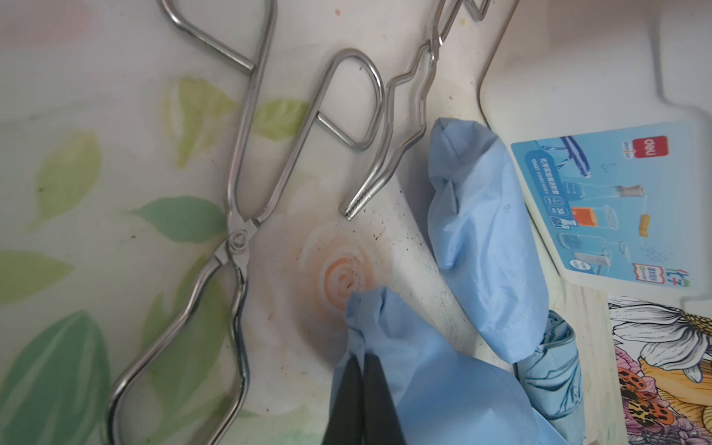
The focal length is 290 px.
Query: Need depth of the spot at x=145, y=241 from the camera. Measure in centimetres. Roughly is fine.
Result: 10 cm
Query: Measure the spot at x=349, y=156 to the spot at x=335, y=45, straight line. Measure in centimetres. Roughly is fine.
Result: 5 cm
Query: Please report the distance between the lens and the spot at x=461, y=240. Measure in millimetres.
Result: 147 mm
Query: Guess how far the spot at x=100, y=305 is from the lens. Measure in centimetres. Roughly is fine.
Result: 9 cm
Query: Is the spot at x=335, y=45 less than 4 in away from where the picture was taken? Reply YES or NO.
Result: NO
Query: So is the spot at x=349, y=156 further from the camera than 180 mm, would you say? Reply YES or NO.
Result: NO
